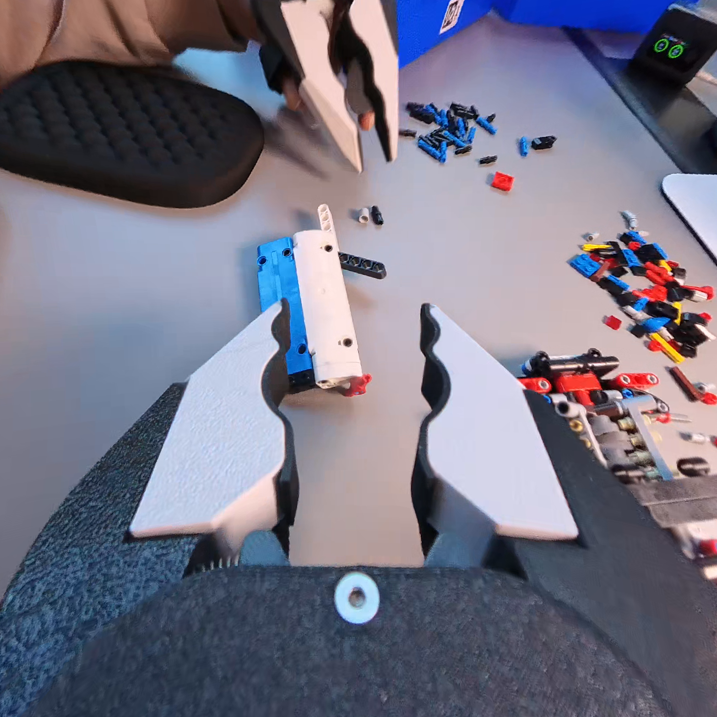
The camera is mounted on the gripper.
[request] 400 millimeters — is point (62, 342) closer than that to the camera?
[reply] Yep.
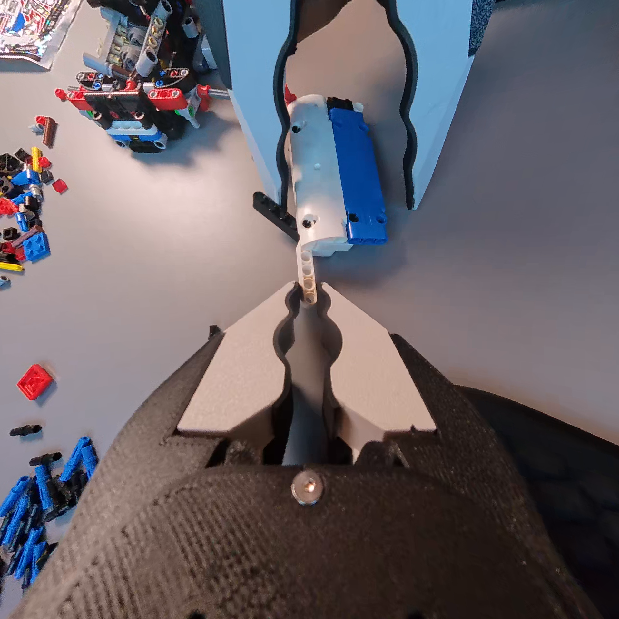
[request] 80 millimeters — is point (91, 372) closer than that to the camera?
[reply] Nope.
